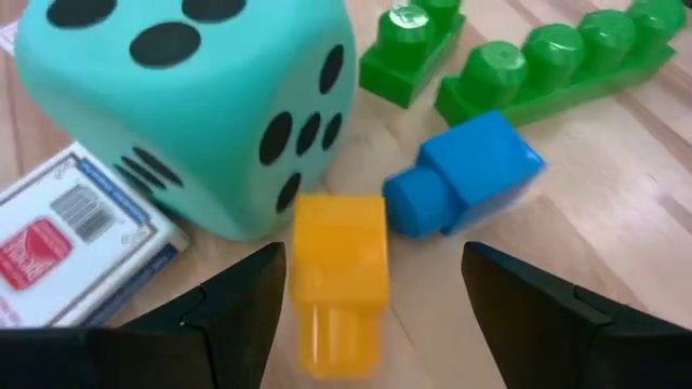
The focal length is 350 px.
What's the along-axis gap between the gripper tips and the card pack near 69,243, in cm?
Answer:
1.6
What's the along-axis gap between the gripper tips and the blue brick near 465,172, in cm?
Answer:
2.8
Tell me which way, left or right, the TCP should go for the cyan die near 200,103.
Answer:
left
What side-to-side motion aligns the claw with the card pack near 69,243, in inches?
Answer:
left: 4.4
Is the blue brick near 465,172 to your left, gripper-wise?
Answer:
no
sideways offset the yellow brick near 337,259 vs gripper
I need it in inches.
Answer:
left: 0.5
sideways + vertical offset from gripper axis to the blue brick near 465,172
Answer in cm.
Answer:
right: 3.3 and up: 2.0
